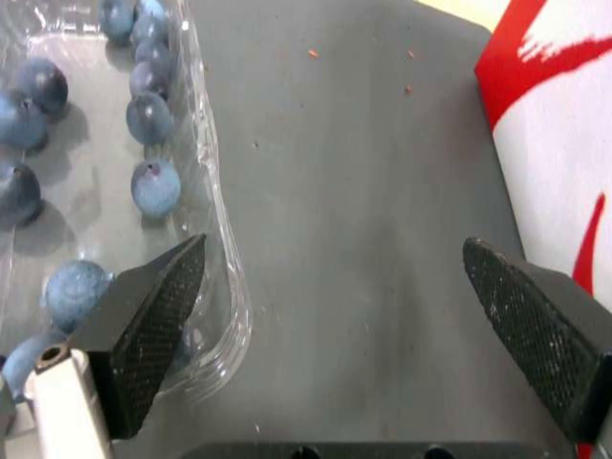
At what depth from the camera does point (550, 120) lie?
15.6cm

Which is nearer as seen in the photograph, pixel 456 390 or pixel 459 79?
pixel 456 390

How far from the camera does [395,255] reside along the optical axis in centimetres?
16.0

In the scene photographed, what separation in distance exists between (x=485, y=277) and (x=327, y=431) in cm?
7.1

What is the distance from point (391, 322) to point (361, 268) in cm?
2.4

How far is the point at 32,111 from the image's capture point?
139 mm

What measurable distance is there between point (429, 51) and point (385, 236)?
0.586ft

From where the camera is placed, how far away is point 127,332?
0.074 meters

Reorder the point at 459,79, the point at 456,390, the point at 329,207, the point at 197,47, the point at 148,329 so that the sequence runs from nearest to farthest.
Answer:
1. the point at 148,329
2. the point at 456,390
3. the point at 329,207
4. the point at 197,47
5. the point at 459,79

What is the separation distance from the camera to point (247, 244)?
14.7 cm

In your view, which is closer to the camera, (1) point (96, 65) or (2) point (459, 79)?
(1) point (96, 65)

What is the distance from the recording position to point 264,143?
180 millimetres

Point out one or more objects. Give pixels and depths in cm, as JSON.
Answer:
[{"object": "mat", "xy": [357, 191], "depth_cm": 17.6}]

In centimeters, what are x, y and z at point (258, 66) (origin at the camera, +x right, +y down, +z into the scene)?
(-3.3, -8.6, 21.3)

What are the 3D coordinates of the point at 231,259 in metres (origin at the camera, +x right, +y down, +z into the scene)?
(-0.034, 0.009, 0.141)

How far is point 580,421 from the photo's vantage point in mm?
72

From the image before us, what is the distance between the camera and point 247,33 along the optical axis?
0.753 feet
